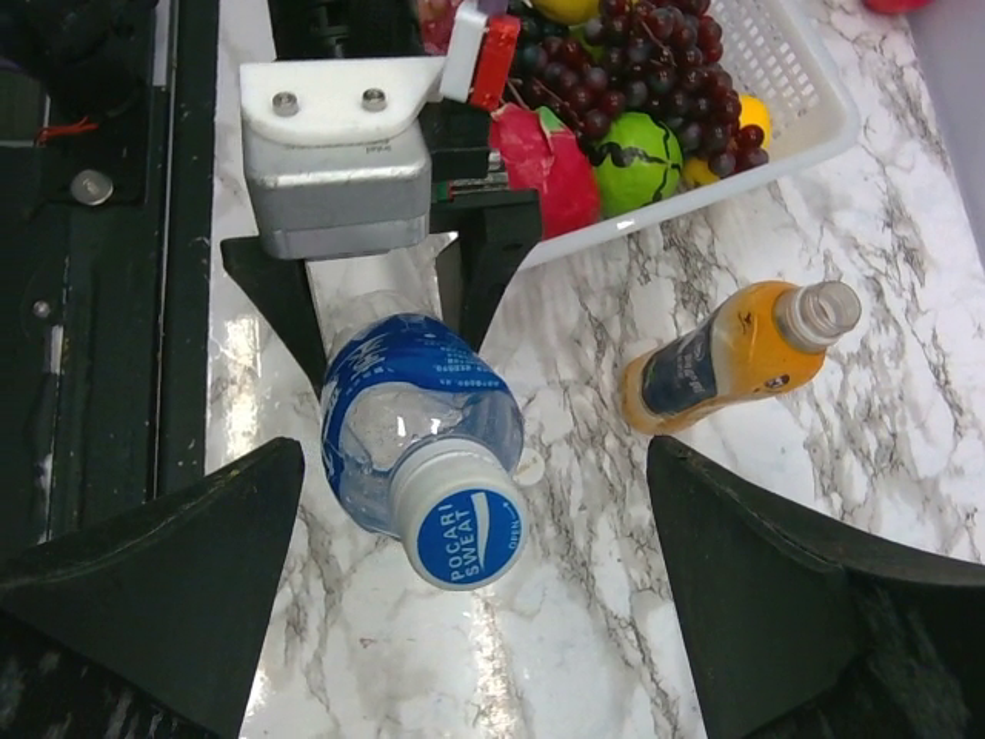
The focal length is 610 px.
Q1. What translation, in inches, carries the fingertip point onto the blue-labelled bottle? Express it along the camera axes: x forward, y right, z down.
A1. [0.6, -0.6, -0.1]

